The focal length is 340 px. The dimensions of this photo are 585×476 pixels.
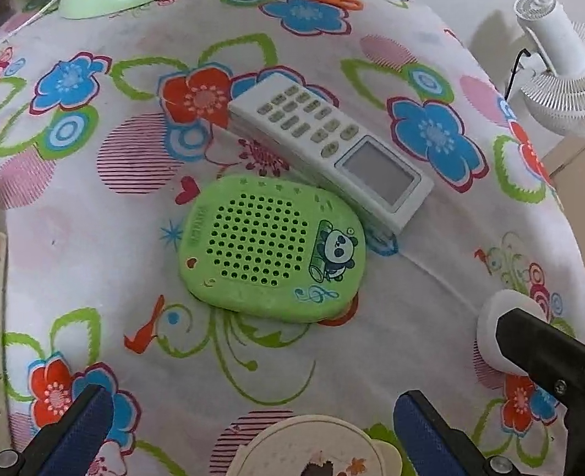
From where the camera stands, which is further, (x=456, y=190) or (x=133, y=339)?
(x=456, y=190)

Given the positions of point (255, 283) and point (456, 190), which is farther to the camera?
point (456, 190)

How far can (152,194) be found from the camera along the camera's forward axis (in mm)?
177

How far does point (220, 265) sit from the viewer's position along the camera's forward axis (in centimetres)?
15.7

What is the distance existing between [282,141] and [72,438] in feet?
0.548

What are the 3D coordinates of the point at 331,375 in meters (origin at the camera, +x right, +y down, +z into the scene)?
(0.019, 0.064, 0.150)

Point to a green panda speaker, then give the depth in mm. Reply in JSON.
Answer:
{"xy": [275, 248], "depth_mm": 164}

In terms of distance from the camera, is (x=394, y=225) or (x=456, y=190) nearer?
(x=394, y=225)

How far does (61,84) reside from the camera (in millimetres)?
211

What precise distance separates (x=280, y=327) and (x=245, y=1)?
307 mm

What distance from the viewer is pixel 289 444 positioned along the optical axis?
5.06 inches

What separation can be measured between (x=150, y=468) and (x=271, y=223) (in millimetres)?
134

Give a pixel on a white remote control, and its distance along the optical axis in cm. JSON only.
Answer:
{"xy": [331, 145], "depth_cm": 17.9}

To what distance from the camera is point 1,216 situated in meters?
0.159

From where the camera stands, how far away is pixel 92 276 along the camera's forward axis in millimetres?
153

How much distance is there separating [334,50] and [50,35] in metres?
0.292

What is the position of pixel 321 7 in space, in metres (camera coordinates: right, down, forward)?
(0.037, -0.235, 0.285)

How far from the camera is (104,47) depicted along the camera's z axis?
0.233 metres

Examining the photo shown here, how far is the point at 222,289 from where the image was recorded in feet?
0.502
